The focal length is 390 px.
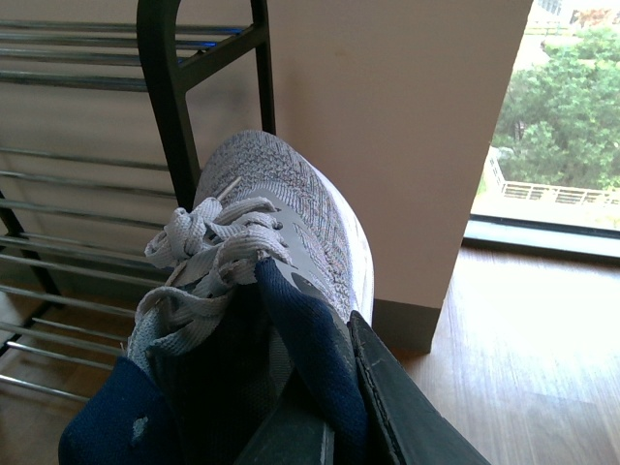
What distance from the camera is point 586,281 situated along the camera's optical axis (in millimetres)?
853

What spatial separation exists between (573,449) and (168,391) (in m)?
0.706

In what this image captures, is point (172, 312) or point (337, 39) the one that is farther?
point (337, 39)

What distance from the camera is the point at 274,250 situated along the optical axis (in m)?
0.094

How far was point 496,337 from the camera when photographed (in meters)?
0.736

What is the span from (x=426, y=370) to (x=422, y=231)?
0.996ft

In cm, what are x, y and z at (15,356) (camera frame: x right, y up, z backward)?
(-54.4, -22.2, -70.7)

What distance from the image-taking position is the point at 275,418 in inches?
2.49

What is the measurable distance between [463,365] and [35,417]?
2.412 ft

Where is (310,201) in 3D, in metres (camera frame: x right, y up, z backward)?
(0.000, 0.014, -0.152)

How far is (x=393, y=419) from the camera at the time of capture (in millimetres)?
63

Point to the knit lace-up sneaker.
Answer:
[311,214]

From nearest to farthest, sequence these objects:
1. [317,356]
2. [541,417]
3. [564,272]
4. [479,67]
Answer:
1. [317,356]
2. [479,67]
3. [541,417]
4. [564,272]

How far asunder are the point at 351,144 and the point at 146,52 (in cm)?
25.9

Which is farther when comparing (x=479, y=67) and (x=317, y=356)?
(x=479, y=67)

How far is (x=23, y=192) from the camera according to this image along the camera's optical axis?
62.4 cm

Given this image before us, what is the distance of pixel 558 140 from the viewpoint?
93.6 centimetres

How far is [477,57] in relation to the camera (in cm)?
37.7
